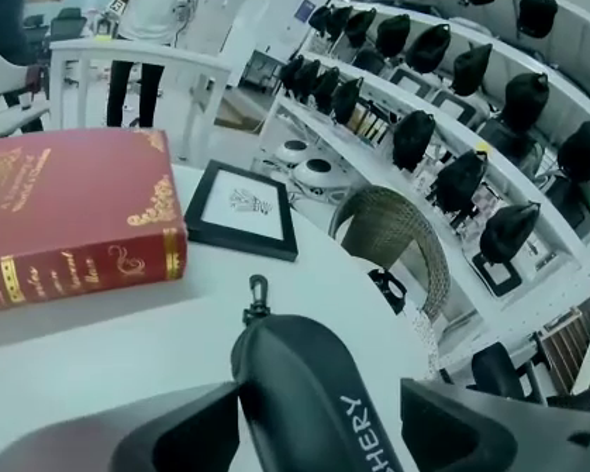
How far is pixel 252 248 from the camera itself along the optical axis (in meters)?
0.20

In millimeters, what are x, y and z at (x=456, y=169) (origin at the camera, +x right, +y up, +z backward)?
(551, 257, -627)

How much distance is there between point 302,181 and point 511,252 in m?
1.26

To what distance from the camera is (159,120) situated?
78.67 inches

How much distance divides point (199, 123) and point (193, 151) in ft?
2.79

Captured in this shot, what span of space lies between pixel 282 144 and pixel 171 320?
5.723 feet

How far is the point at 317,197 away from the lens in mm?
1545

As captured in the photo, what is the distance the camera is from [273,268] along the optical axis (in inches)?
8.14

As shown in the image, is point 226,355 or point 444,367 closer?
point 226,355

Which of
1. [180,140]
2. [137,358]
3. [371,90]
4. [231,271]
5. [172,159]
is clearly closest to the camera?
[137,358]

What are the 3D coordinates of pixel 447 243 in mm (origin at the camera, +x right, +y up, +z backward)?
(707, -7, -857)

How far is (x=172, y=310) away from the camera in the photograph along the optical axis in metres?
0.13

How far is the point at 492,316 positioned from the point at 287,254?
3.281 feet

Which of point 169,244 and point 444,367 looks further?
point 444,367

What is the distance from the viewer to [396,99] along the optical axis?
88.9cm

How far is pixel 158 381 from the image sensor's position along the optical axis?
0.10 meters

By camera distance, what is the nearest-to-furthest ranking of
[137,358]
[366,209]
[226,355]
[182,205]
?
[137,358]
[226,355]
[182,205]
[366,209]

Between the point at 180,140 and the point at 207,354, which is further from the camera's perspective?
the point at 180,140

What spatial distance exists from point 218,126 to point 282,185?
2.63 meters

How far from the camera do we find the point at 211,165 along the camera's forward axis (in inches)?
10.81

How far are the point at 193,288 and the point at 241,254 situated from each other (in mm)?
59

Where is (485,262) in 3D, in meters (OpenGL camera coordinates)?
(0.861, -0.084, -0.749)

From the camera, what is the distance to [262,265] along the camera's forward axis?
20.3 cm
